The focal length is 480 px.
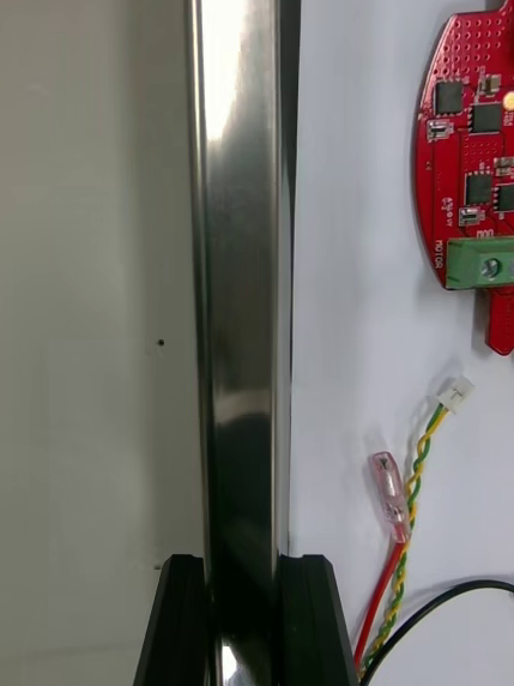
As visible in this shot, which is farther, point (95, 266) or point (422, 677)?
point (422, 677)

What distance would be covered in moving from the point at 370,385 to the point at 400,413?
0.012 m

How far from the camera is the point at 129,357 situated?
0.115 meters

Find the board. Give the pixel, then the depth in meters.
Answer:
[488, 184], 0.117 meters

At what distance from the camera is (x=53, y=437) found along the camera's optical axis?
11.8 cm

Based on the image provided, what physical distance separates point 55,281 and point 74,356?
1.9cm

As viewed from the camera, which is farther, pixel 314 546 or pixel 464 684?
pixel 464 684

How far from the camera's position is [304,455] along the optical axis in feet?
0.423

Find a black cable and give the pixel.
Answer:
(443, 596)

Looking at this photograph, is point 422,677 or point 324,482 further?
point 422,677

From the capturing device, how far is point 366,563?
0.140m

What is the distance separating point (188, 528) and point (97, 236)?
0.080 metres

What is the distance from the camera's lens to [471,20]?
106 mm

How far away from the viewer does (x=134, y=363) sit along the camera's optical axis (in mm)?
116

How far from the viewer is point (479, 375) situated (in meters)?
0.129

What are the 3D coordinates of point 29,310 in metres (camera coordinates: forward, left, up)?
(0.109, 0.053, 0.008)

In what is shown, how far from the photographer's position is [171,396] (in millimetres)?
119

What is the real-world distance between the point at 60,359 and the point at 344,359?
0.071 meters

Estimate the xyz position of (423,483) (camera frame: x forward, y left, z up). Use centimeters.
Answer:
(13.7, -4.8, -4.1)
